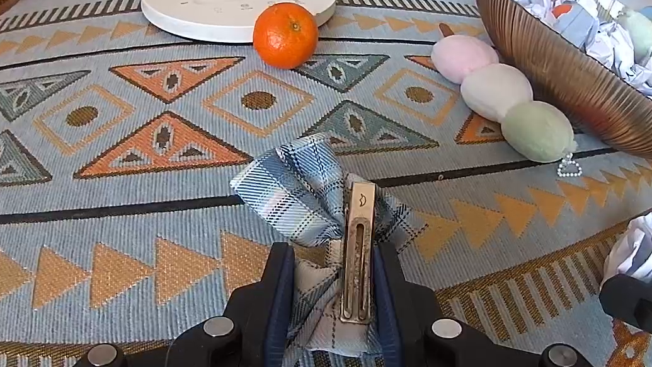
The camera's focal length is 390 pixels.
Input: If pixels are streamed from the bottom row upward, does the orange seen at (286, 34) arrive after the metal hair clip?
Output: yes
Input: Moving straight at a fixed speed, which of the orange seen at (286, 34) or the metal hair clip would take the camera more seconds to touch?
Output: the orange
